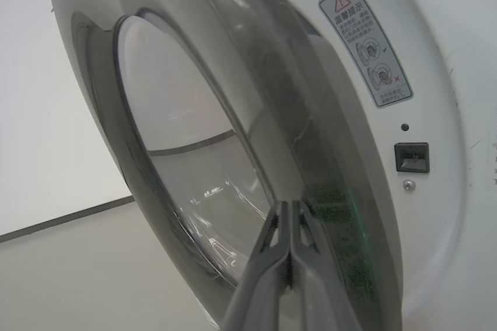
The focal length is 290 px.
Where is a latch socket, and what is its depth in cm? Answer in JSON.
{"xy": [412, 158], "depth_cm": 18.5}
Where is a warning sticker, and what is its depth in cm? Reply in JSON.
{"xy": [368, 40], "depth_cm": 16.8}
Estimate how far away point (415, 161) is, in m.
0.185
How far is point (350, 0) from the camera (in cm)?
16.3
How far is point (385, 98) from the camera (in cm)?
17.9
